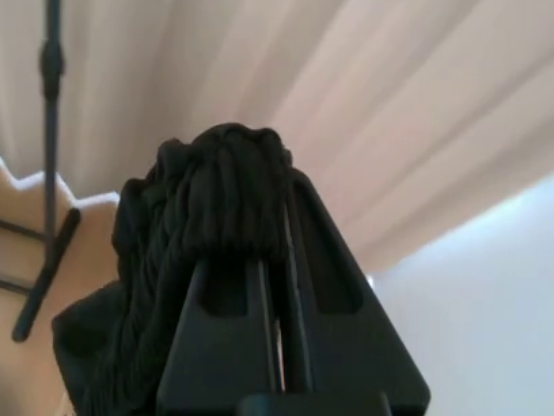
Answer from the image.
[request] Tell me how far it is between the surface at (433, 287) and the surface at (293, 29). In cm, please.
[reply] Best guess: 81.5 cm.
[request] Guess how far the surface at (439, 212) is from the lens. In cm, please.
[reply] About 117.9 cm from the camera.
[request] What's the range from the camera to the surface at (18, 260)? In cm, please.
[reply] Looks like 118.4 cm.
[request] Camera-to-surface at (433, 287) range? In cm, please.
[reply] It's about 125.7 cm away.
